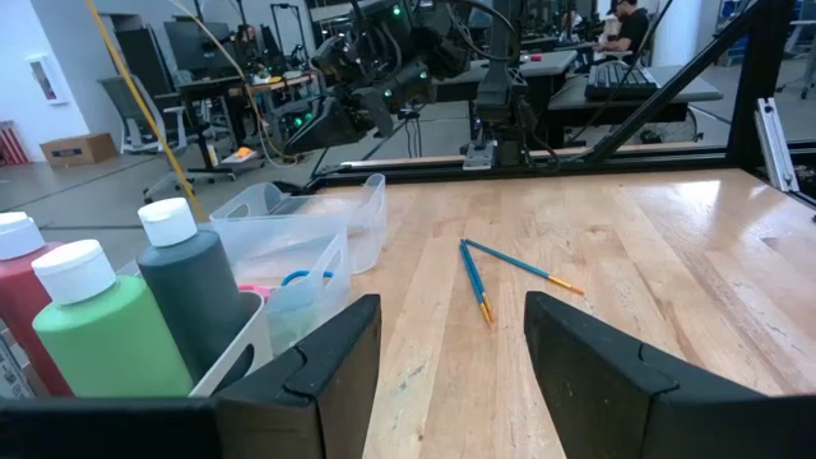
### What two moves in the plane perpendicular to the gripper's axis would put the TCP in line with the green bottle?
15.8 cm left / 5.2 cm down

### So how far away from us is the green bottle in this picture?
approximately 19.3 cm

